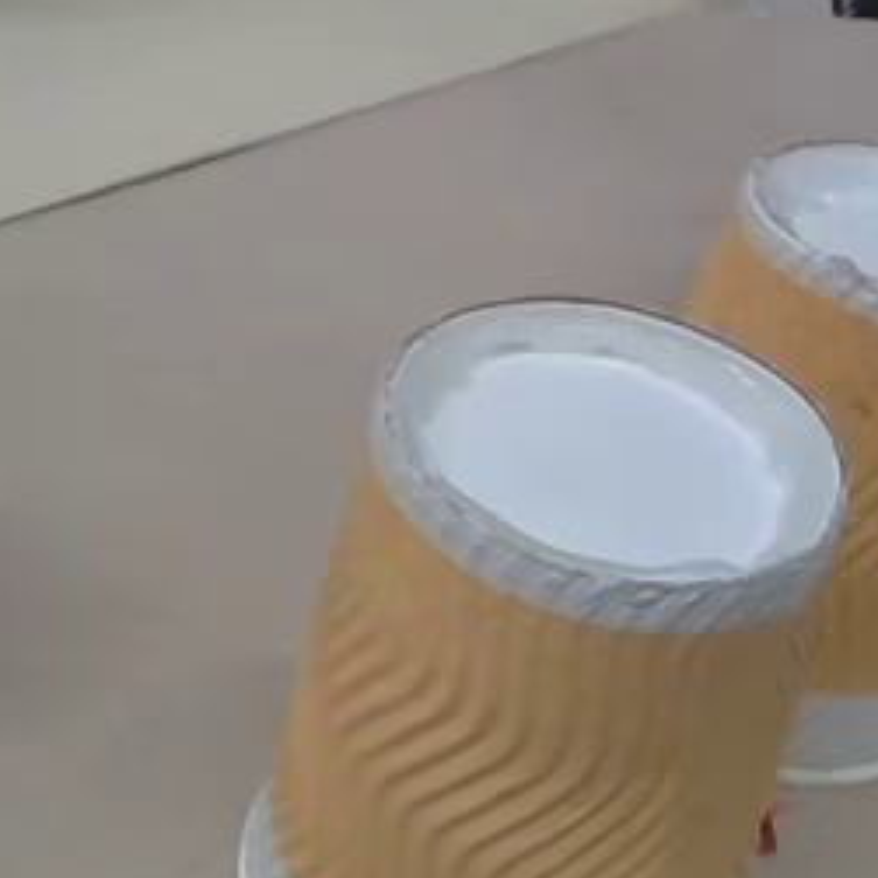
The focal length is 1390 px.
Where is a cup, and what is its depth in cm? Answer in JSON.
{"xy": [505, 827], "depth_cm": 16.8}
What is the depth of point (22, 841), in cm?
20.9
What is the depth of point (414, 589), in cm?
15.7
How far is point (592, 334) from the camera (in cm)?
18.0
